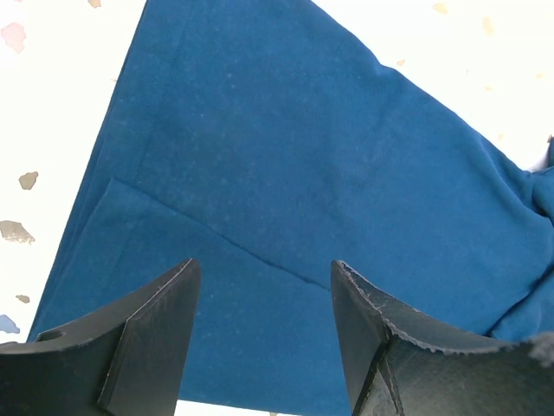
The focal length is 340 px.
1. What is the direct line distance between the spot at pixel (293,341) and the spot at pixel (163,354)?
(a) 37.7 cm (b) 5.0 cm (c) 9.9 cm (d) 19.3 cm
d
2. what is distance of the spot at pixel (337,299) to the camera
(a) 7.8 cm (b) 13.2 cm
b
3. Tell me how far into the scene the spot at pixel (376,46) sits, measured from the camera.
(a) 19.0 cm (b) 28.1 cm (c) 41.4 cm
b
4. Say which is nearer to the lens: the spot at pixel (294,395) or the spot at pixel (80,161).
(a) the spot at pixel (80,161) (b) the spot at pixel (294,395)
a
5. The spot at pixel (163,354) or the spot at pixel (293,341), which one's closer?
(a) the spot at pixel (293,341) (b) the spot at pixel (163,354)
b
